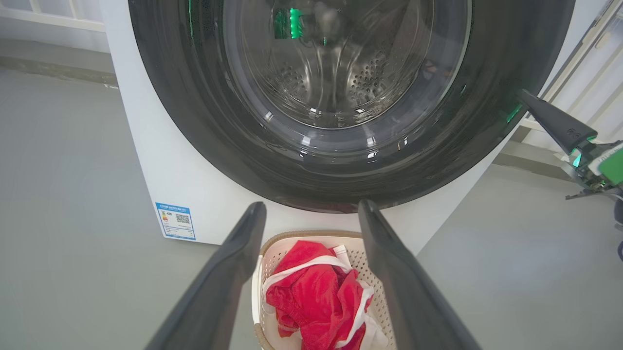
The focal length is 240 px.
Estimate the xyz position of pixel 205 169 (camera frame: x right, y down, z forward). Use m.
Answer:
(-0.191, -0.030, 0.417)

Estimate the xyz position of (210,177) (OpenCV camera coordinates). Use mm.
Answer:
(-185, -16, 427)

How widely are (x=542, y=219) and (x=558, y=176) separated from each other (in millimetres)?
649

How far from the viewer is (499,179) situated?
3.936 feet

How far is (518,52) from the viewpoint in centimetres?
26.9

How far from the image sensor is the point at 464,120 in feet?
1.108

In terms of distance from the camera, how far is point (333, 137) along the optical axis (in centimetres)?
39.7

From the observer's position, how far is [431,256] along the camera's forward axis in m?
0.688

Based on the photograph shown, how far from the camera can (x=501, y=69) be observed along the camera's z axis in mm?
286

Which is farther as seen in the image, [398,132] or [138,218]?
[138,218]

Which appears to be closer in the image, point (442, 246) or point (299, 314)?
point (299, 314)

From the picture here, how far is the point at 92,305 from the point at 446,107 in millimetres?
673

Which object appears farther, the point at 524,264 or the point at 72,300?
the point at 524,264

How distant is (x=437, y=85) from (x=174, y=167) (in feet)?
1.476

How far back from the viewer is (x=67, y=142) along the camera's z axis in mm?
636

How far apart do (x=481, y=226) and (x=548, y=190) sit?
2.645ft

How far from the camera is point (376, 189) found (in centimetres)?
40.1
